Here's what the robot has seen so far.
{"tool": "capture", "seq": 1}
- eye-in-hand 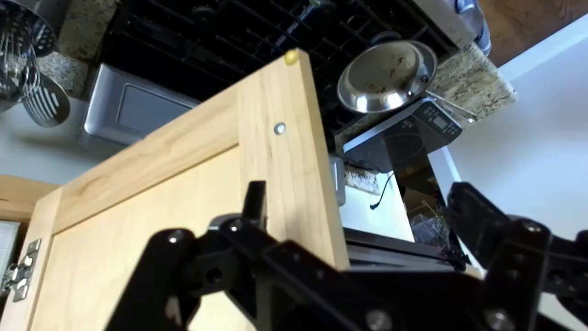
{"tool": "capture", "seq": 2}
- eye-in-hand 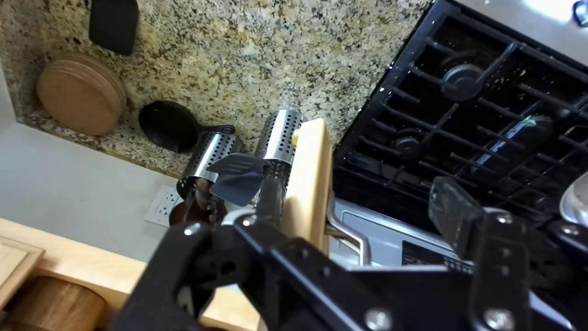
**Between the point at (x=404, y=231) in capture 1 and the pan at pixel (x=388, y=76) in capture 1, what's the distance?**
About 129.9 cm.

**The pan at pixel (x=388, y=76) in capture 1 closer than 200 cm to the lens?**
Yes.

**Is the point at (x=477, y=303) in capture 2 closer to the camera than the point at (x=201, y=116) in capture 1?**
Yes.

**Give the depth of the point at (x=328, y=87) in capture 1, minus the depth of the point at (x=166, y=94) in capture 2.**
19.7 cm.

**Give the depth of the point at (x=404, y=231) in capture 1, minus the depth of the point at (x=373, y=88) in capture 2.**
128.1 cm.

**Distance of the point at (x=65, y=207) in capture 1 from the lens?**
About 31.4 cm.

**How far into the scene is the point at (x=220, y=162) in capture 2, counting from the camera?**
About 60.8 cm.

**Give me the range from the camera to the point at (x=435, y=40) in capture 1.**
About 91.0 cm.

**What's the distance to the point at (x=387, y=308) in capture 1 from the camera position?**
About 7.2 cm.

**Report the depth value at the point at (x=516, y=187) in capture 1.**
About 207.0 cm.

